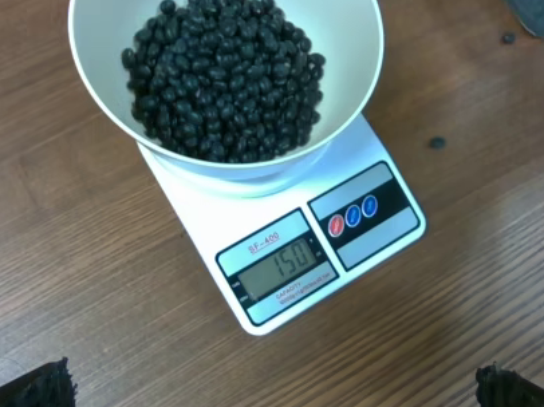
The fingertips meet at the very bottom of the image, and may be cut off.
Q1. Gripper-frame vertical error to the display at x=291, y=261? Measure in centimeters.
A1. 7.3 centimeters down

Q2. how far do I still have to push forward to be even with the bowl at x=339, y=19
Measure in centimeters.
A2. approximately 23.6 centimeters

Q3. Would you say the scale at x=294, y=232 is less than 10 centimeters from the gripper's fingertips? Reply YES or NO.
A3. NO

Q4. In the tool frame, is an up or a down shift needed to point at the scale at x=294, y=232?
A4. down

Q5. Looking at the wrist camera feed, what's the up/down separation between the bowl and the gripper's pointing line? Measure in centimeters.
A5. 7.4 centimeters up

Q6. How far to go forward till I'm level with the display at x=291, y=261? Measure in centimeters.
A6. approximately 18.5 centimeters

